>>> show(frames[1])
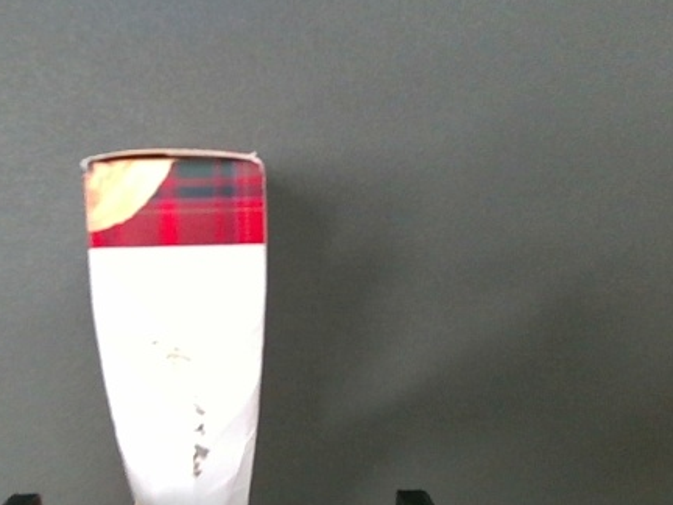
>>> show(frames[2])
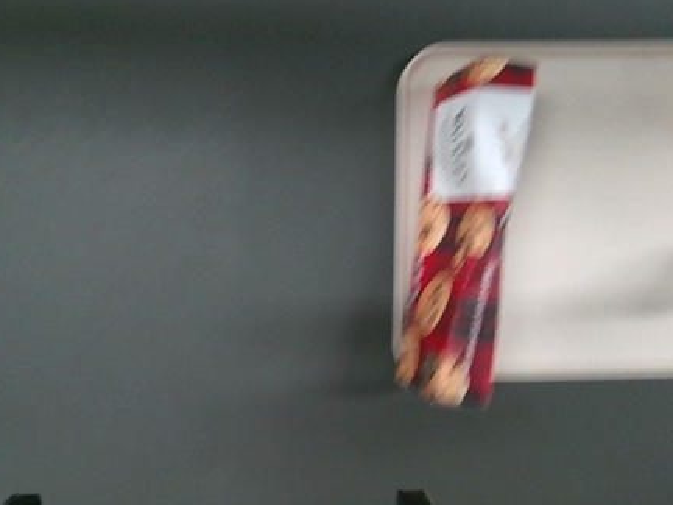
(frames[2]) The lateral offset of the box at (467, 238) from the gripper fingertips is 16.5 cm to the right.
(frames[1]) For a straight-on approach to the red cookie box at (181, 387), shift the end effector 0.4 cm to the left and 4.1 cm up.
